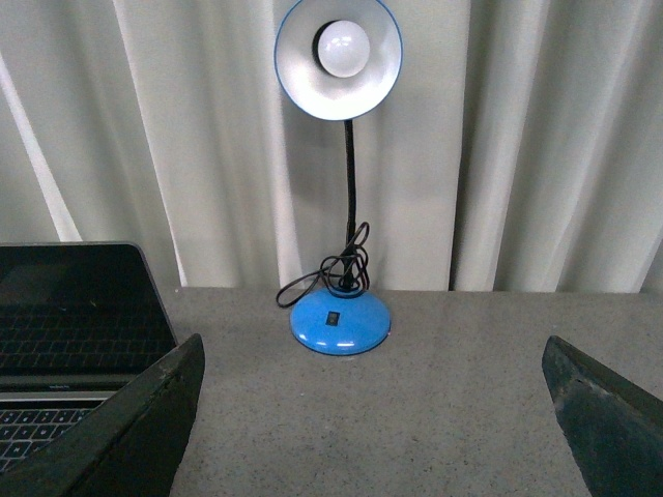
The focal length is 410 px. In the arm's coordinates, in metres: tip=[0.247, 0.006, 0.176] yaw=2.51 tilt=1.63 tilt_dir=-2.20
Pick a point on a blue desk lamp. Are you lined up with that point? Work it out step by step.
Blue desk lamp: at (340, 319)
Spot straight below the gripper: below the image
Error right in the image ≈ -0.005 m
Error up in the image ≈ 0.366 m
Image right, in the arm's axes = (cos(yaw), sin(yaw)) = (cos(2.51), sin(2.51)) = (-0.807, 0.590)
Image up, in the arm's axes = (-sin(yaw), cos(yaw)) = (-0.590, -0.807)
Move = error right * image right + error up * image up = -0.005 * (-0.807, 0.590) + 0.366 * (-0.590, -0.807) = (-0.212, -0.298) m
Goal = tip + move = (0.247, 0.006) + (-0.212, -0.298) = (0.035, -0.292) m
Distance to move = sqrt((-0.212)^2 + (-0.298)^2) = 0.366 m
Lined up (within 0.02 m)? 0.366 >= 0.02, so no
